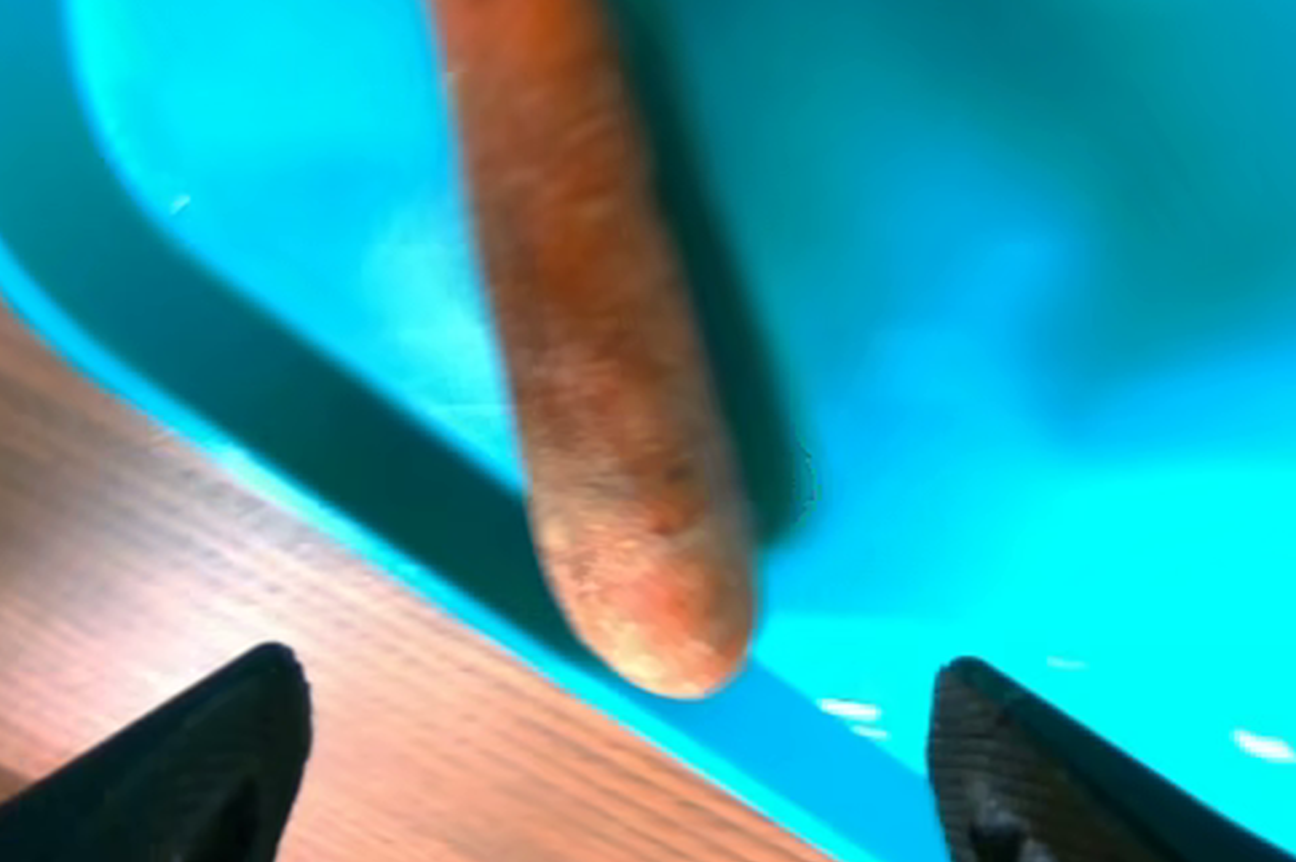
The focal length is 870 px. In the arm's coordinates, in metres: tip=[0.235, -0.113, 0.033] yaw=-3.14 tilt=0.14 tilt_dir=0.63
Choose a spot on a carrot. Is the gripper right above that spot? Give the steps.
Carrot: at (638, 507)
Where the gripper would land: (631, 570)
Offset right in the image ≈ 0.000 m
Offset up in the image ≈ 0.009 m
Image right, in the arm's axes = (cos(yaw), sin(yaw)) = (cos(-3.14), sin(-3.14)) = (-1.000, -0.002)
Image up, in the arm's axes = (-sin(yaw), cos(yaw)) = (0.002, -1.000)
Move = offset right × image right + offset up × image up = 0.000 × (-1.000, -0.002) + 0.009 × (0.002, -1.000) = (0.000, -0.009) m
Target = tip + move = (0.235, -0.113) + (0.000, -0.009) = (0.235, -0.122) m
Distance to move = √(0.000² + (-0.009)²) = 0.009 m
Lined up (within 0.02 m)? 0.009 < 0.02, so yes
